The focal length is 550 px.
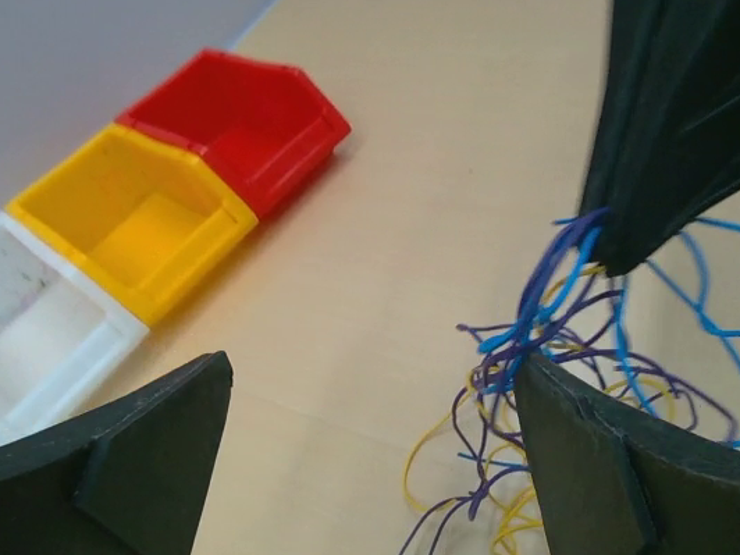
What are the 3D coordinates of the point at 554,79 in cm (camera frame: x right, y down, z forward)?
(16.8, -17.9, 49.5)

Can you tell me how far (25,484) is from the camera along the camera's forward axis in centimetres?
6.9

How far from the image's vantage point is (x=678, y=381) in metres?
0.300

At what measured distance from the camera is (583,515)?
0.096 meters

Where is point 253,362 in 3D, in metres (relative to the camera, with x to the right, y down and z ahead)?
(-0.084, 0.062, 0.397)

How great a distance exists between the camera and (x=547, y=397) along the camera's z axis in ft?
0.386

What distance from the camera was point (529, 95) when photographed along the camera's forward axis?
49.1 cm

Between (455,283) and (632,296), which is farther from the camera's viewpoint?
(455,283)

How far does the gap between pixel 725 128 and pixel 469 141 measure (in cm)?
35.1

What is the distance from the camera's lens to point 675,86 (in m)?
0.124

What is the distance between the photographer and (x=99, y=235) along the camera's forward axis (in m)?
0.528

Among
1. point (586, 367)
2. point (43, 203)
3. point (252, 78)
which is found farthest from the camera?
point (252, 78)

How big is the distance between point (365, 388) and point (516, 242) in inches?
6.00

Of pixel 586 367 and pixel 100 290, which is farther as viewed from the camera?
pixel 100 290

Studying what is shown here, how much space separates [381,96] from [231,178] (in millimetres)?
196

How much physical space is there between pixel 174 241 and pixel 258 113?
6.07 inches

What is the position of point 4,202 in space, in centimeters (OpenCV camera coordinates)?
(-33.9, -6.9, 51.9)

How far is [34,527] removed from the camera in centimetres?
7.0

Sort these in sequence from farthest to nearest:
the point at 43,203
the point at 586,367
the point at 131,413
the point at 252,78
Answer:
the point at 252,78 → the point at 43,203 → the point at 586,367 → the point at 131,413

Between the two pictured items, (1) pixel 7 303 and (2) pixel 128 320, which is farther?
(1) pixel 7 303

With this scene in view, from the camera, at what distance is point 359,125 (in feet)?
1.758

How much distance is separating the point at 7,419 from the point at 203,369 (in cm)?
31.6

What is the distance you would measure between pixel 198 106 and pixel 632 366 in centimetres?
46.6
